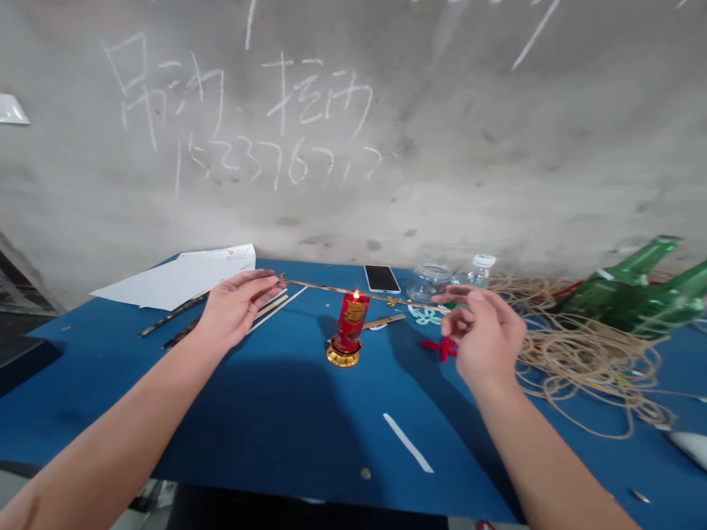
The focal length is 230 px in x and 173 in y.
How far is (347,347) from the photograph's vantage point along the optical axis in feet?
1.142

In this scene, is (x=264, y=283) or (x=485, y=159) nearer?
(x=264, y=283)

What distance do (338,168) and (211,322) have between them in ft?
1.808

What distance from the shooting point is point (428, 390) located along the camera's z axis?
35.8 cm

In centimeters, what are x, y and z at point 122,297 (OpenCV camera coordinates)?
(-48.5, 9.2, 42.0)

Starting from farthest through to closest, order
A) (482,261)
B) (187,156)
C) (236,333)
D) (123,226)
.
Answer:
(123,226) → (187,156) → (482,261) → (236,333)

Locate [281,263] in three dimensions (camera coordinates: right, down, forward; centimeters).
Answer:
(-23.9, -0.5, 73.4)

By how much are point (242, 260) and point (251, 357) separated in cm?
40.6

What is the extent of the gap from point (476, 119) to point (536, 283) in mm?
506

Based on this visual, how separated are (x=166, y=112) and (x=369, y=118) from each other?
18.61 inches

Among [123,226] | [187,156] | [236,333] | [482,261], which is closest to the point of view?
[236,333]

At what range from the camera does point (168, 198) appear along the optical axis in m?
0.604

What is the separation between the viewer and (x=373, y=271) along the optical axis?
71.3 cm

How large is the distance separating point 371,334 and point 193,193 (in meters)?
0.680

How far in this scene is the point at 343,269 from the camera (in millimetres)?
722

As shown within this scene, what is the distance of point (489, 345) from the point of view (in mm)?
249

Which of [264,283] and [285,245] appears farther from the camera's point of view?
[285,245]

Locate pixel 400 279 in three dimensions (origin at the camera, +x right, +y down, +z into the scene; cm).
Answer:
(12.7, 5.5, 67.0)

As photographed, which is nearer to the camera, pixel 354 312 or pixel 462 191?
pixel 354 312

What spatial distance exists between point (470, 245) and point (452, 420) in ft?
1.933

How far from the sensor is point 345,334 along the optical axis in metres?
0.332

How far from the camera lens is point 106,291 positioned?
43.6 centimetres

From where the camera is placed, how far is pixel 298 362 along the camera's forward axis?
360 mm
